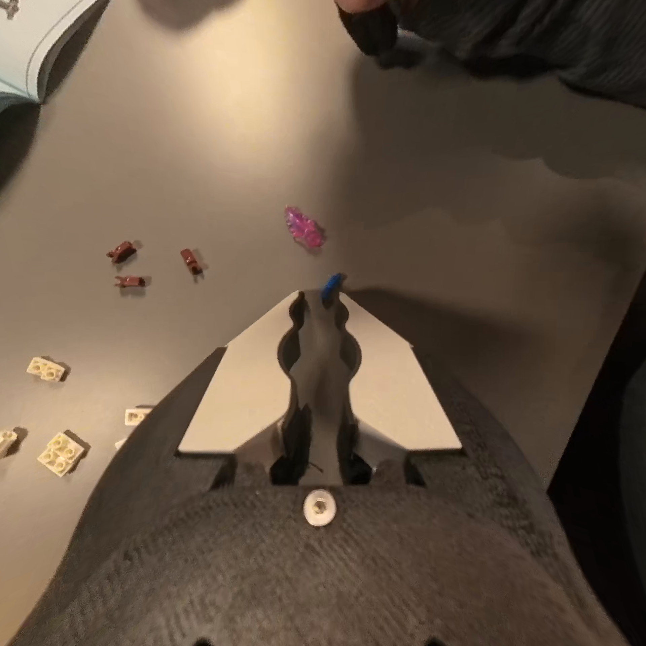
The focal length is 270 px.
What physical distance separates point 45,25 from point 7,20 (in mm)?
21

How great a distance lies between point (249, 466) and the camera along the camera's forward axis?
6.0cm

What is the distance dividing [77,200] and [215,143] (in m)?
0.085

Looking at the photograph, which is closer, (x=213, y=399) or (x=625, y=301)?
(x=213, y=399)

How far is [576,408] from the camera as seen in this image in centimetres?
15.2

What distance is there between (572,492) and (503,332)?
10.5cm

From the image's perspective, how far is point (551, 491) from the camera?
0.161m

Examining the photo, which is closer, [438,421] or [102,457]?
[438,421]

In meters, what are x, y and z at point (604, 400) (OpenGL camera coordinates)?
(0.171, -0.047, -0.165)

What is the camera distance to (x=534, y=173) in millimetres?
162

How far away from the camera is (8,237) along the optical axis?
15.3 cm

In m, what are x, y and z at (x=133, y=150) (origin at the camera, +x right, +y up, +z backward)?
(-0.111, 0.101, -0.158)

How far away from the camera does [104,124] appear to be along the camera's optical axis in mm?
159

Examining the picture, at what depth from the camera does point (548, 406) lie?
152mm

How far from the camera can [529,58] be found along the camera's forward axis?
0.161 metres

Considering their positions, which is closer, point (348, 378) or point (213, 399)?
point (213, 399)

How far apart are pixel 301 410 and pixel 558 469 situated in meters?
0.153

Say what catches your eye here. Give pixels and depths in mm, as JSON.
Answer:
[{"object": "grey table", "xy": [209, 157], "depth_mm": 159}]
